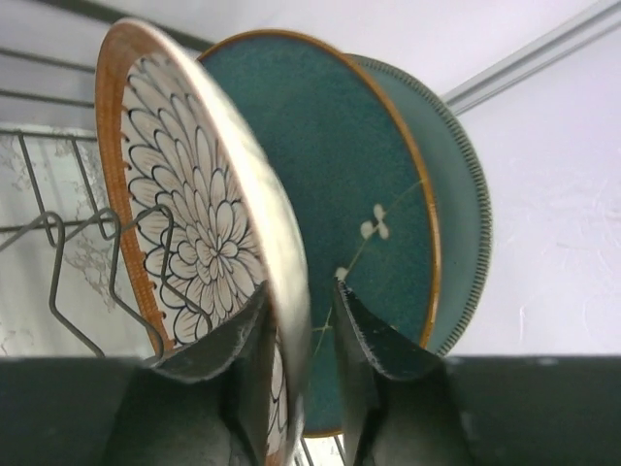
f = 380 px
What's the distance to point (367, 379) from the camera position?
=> ~6.0cm
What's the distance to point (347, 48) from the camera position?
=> ~32.1cm
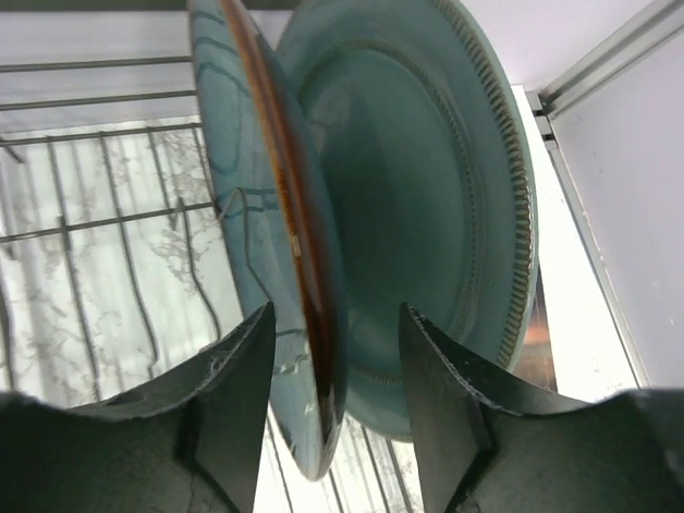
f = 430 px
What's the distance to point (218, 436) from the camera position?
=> ~8.1cm
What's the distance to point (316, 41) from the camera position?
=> ~20.3cm
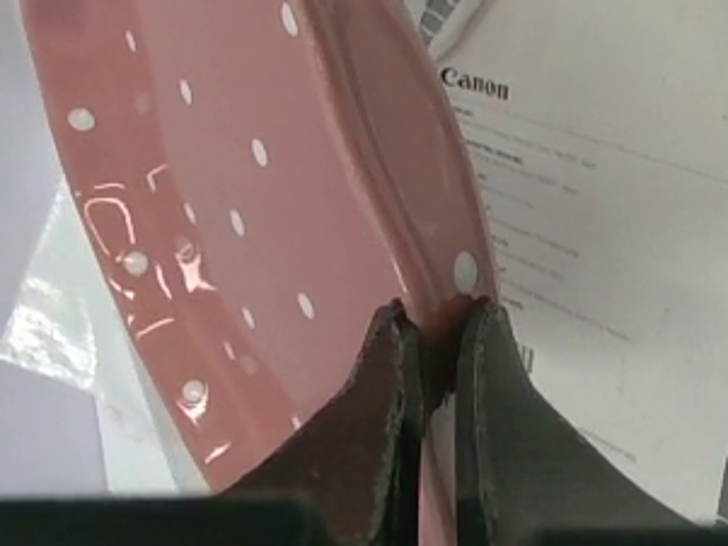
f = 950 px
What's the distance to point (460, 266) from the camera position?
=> ~14.7cm
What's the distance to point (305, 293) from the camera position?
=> ~21.8cm
